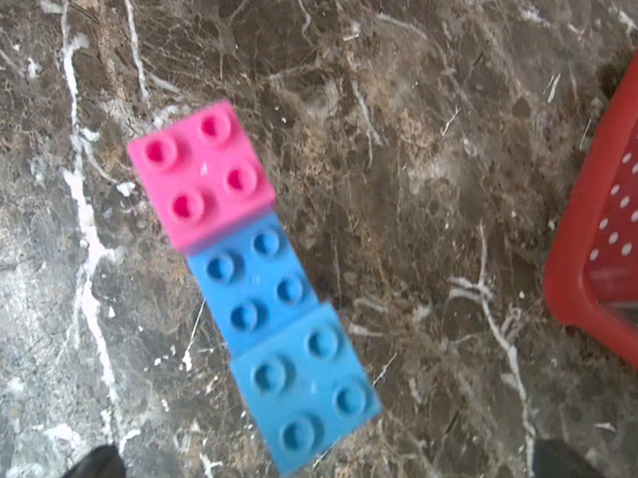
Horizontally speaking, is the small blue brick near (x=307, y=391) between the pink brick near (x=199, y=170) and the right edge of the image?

Yes

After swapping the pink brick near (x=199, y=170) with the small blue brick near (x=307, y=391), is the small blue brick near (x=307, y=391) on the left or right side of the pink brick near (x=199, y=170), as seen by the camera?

Left

